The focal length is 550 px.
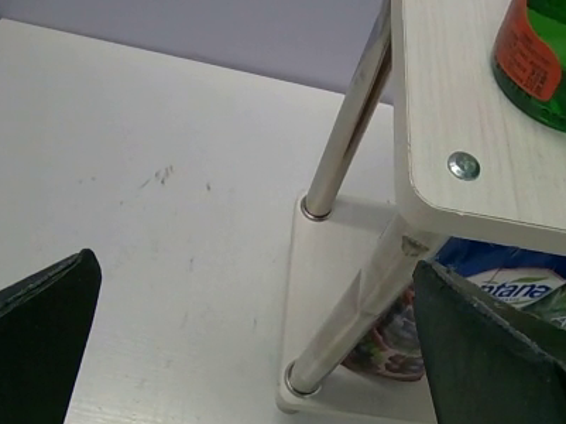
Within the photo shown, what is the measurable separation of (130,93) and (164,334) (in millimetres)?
290

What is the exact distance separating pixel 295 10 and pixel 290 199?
21.0 cm

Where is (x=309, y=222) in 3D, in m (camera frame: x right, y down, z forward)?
(0.025, 0.010, 0.509)

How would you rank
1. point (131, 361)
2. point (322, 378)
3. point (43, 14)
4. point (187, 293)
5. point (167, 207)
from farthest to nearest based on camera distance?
point (43, 14) > point (167, 207) > point (187, 293) > point (131, 361) > point (322, 378)

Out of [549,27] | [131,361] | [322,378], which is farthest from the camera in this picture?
[131,361]

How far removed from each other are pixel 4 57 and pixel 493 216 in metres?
0.621

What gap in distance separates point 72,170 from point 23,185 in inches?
1.97

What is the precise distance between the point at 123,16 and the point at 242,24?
0.464 ft

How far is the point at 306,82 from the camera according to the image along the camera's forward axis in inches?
27.17

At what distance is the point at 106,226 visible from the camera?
0.544m

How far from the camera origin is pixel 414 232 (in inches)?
8.64

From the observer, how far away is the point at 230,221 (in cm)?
57.1

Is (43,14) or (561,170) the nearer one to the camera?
(561,170)

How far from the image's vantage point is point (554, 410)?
0.075 meters

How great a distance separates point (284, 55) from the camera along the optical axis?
661 mm

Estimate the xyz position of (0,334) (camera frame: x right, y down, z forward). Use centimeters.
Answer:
(-5.1, 2.2, 9.8)

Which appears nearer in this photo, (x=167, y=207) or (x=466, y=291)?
(x=466, y=291)

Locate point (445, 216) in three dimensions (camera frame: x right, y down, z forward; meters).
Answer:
(0.055, 0.002, 0.188)

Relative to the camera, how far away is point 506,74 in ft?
0.704

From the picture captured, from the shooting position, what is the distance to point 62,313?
12.6 centimetres

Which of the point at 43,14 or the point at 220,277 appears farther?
the point at 43,14

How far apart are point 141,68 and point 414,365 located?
18.30 inches

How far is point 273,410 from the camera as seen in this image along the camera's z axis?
0.480 metres
